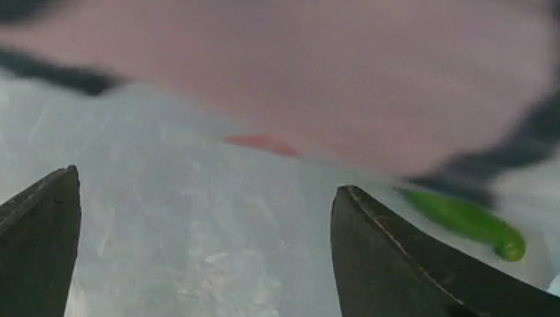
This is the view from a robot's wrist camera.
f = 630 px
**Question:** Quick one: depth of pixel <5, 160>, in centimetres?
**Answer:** 18.9 cm

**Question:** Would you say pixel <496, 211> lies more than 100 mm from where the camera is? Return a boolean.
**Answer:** true

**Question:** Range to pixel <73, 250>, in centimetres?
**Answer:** 14.3 cm

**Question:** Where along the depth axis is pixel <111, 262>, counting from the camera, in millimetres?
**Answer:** 202 mm

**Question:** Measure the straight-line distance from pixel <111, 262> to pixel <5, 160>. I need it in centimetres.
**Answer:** 4.7 cm

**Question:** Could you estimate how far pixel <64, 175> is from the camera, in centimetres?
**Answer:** 14.1 cm

